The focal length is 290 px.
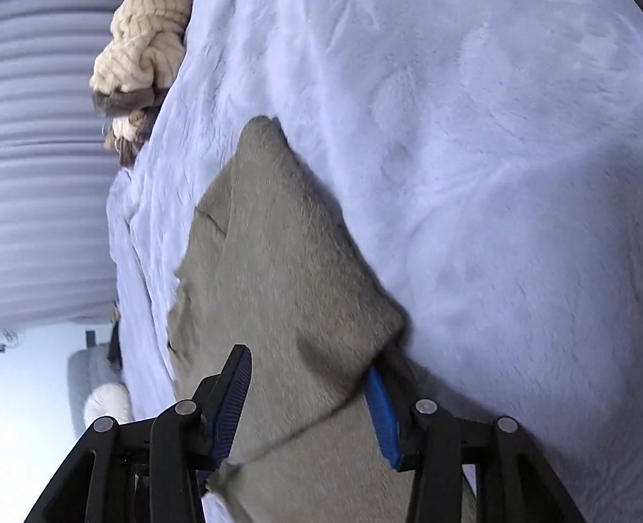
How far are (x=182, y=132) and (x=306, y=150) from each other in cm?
18.8

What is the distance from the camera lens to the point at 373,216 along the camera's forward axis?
101 mm

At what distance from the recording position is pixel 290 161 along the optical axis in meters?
0.128

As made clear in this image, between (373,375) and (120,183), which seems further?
(120,183)

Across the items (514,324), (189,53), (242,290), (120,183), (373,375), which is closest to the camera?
(514,324)

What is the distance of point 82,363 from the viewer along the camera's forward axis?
4.500ft

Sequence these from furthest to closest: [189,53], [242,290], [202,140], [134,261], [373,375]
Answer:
[134,261] > [189,53] > [202,140] > [242,290] > [373,375]

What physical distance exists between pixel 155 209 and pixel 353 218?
308mm

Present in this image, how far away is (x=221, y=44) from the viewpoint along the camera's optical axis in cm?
17.2

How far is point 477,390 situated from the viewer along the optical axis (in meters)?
0.073

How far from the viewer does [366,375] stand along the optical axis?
10.0cm

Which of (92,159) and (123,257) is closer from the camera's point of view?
(123,257)

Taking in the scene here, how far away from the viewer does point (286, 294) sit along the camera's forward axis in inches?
4.94

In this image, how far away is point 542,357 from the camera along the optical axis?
0.056 m

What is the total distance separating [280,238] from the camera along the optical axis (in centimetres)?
12.7

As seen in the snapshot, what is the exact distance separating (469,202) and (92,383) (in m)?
2.038

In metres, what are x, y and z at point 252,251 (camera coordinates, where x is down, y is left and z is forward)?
(-0.005, 0.035, 0.145)

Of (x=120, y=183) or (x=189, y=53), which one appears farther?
(x=120, y=183)

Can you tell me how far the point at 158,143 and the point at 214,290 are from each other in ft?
0.876

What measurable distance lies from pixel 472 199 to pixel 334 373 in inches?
3.10

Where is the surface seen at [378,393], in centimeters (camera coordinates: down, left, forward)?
(4.2, -1.9, 8.5)

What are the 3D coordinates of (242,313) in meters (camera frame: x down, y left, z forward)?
(0.030, 0.046, 0.161)

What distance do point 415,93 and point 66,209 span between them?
200.2cm
